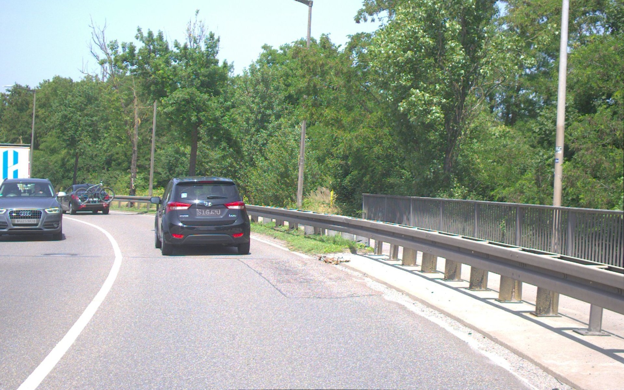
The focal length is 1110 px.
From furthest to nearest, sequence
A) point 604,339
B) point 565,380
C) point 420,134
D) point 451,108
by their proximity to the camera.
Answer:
point 420,134 > point 451,108 > point 604,339 > point 565,380

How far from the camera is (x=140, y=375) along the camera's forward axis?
8643 millimetres

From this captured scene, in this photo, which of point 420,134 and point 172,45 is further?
point 172,45

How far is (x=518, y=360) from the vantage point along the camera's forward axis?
9125mm

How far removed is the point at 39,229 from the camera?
1117 inches

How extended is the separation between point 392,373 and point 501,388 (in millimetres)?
1041

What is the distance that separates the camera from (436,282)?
598 inches

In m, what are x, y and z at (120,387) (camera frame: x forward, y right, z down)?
(7.98, -1.36, 1.40)

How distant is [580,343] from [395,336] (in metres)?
1.86

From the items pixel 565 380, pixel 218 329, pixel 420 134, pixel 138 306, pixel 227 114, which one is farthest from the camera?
pixel 227 114

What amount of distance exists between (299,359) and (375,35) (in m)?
25.1

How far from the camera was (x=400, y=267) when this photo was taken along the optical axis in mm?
17559

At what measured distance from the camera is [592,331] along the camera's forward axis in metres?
10.3

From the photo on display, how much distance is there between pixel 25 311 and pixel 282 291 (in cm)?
367

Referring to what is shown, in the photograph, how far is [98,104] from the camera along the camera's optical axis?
7188 cm

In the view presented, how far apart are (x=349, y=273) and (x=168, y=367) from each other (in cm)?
861

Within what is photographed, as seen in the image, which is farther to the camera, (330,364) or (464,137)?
(464,137)

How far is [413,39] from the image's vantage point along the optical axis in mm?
27189

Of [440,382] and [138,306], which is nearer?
[440,382]

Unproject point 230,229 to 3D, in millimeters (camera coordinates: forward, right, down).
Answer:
(21441, -1524, 730)

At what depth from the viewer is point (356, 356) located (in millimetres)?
9497

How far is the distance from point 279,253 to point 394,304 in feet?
30.9

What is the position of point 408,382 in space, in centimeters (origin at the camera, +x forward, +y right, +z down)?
(829, 73, 142)
